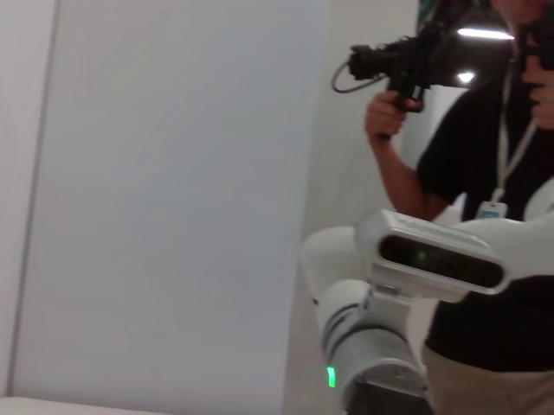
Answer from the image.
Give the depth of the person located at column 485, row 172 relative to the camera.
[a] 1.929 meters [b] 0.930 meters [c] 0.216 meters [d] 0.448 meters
b
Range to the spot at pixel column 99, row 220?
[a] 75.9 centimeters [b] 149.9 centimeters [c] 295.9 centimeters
a
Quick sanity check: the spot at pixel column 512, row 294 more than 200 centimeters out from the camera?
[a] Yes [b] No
b
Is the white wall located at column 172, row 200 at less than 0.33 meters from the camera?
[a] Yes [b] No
b
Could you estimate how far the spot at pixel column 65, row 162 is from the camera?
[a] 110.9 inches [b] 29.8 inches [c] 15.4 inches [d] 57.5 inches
b
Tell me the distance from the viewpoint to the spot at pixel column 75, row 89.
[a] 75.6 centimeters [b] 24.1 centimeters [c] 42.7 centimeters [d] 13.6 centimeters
a
